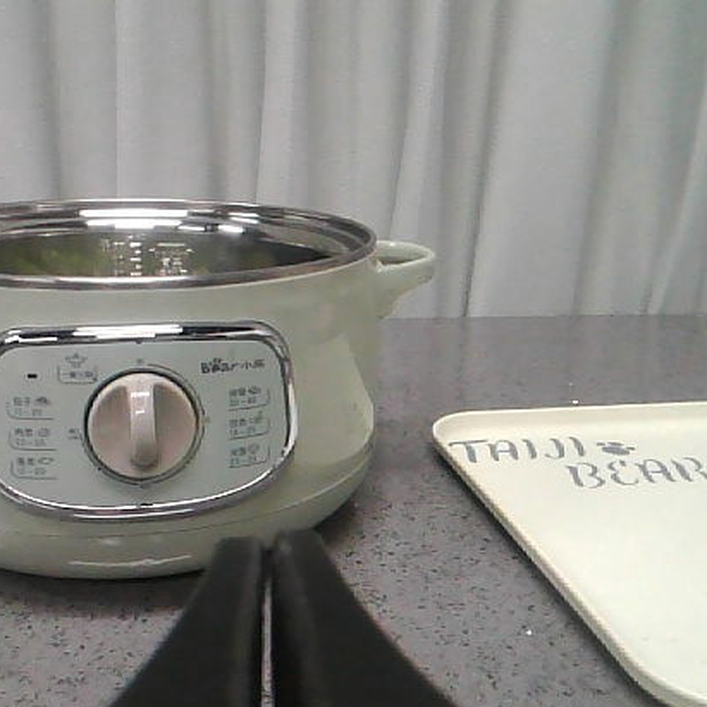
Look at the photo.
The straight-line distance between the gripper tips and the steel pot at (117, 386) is 18.9 cm.
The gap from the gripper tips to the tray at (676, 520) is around 36.0 cm.
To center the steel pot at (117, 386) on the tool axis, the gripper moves 4.8 cm left and 4.2 cm down.
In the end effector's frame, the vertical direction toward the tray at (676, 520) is down.
